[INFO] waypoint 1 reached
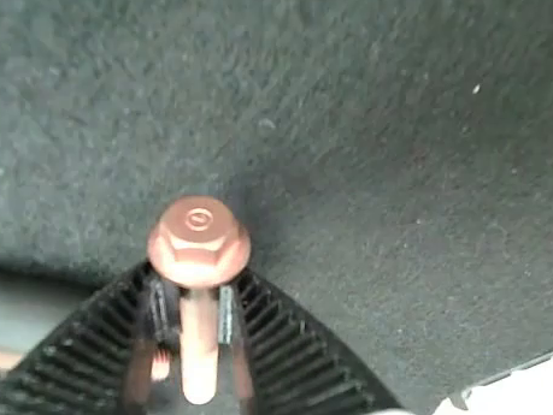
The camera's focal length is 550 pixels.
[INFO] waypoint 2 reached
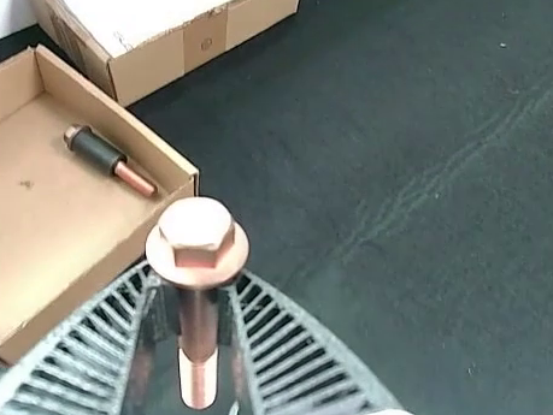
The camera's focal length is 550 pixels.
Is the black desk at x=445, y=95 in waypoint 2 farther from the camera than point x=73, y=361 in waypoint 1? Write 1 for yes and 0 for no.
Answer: 1
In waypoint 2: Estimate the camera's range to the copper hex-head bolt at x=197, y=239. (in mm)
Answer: 110
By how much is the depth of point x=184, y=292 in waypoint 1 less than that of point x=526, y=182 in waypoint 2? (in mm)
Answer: 296
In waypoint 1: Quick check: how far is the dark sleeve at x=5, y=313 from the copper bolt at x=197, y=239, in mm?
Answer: 49
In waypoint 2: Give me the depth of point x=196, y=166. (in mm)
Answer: 373
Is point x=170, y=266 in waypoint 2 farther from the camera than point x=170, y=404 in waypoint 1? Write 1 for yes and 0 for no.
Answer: 0
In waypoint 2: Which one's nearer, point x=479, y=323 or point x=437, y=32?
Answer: point x=479, y=323
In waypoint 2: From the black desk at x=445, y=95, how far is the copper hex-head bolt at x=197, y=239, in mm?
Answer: 381
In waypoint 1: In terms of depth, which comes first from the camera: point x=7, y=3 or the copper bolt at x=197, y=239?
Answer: point x=7, y=3
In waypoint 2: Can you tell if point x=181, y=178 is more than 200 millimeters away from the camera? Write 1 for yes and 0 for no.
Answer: 1
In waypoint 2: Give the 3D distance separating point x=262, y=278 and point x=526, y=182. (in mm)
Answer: 214
